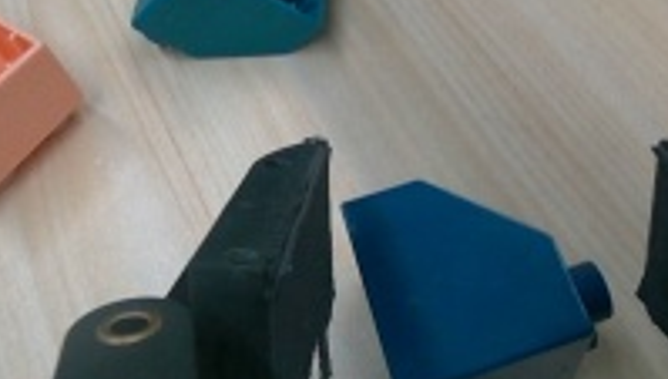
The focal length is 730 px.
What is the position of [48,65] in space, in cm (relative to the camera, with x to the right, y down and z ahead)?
(-5.7, -2.6, 15.6)

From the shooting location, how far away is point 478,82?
0.519 ft

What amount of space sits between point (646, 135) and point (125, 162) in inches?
4.35

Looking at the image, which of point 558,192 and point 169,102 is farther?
point 169,102

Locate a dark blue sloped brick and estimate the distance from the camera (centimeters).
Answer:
(468,303), 10.3 centimeters

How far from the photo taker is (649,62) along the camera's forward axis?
15.3cm

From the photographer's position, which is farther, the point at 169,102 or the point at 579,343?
the point at 169,102

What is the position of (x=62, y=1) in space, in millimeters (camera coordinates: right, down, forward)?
(-68, -48, 191)

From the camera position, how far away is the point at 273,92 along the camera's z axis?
0.545 ft

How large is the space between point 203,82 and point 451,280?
8.9 cm

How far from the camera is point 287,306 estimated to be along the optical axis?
0.249 feet

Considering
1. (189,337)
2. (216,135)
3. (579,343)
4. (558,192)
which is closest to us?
(189,337)

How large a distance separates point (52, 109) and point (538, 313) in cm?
11.3

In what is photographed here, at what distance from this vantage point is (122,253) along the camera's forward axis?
153mm

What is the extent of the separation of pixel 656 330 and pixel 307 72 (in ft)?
0.302

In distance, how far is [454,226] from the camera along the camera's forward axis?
108 millimetres

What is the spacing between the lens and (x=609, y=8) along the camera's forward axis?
162 mm

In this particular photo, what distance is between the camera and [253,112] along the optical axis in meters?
0.164
